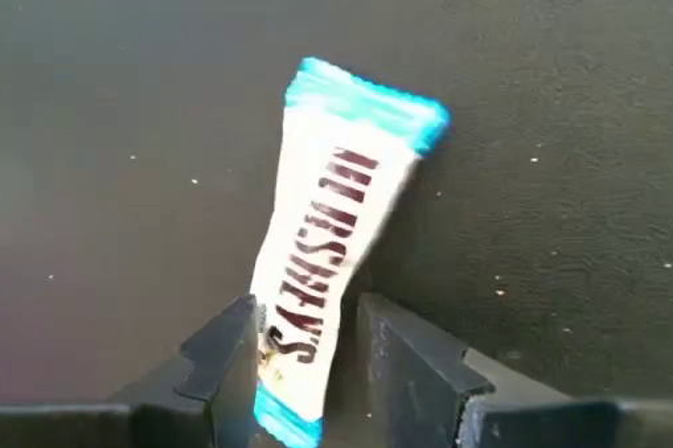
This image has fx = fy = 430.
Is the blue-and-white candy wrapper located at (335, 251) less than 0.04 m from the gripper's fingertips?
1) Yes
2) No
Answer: 1
